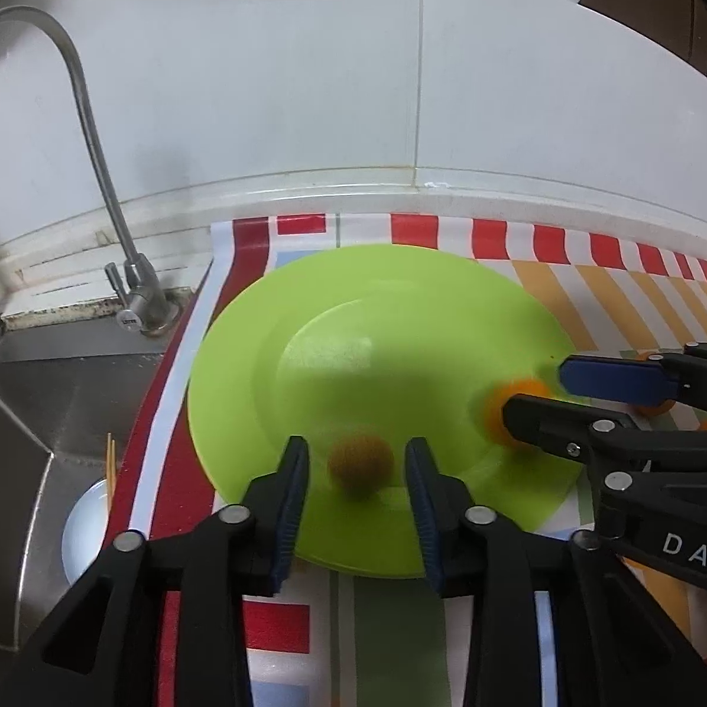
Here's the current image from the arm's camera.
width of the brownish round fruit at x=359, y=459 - 29 millimetres
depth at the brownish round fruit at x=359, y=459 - 151 millimetres
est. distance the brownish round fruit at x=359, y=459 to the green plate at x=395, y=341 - 87 millimetres
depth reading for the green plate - 217 millimetres
